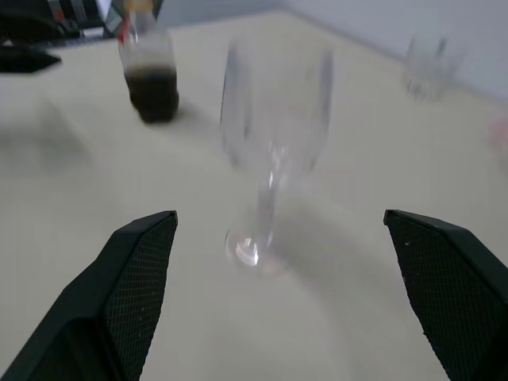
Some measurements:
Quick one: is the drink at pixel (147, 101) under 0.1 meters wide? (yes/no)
yes
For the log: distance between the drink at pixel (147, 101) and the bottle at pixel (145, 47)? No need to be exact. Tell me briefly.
Between the drink at pixel (147, 101) and the bottle at pixel (145, 47), the distance is 0.06 meters.
